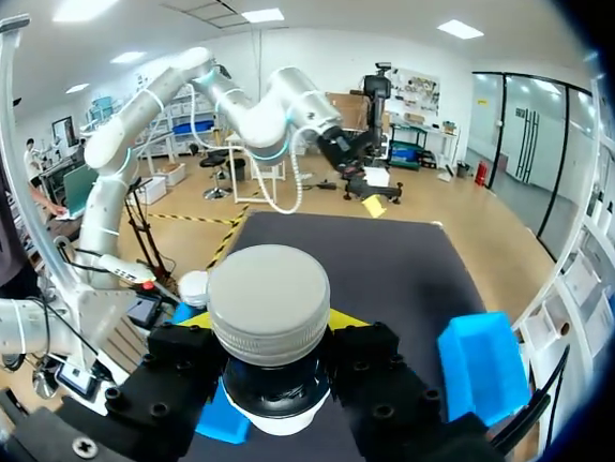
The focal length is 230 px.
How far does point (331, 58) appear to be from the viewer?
3187 mm

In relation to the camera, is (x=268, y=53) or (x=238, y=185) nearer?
(x=238, y=185)

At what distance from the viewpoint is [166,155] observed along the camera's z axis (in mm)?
3759

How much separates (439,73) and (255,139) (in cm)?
479.8

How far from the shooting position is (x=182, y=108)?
3383mm

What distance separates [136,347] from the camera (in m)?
0.470

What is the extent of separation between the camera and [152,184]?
2.345 meters

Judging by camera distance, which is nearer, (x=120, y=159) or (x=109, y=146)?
(x=109, y=146)

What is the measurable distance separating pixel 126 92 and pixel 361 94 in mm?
5186

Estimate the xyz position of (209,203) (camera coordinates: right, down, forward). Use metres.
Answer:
(-1.082, -0.310, 2.340)

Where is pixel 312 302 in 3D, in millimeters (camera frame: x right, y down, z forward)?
(2, 23, 70)

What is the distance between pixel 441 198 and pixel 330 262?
9.400 ft

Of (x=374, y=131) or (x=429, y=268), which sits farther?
(x=429, y=268)

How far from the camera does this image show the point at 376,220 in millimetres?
734

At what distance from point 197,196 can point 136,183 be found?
152.9cm

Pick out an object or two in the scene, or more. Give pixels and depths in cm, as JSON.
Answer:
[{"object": "held bottle", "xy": [269, 303], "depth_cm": 6.9}]

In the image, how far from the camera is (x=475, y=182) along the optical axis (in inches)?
134.10

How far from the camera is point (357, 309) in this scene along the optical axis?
450 mm
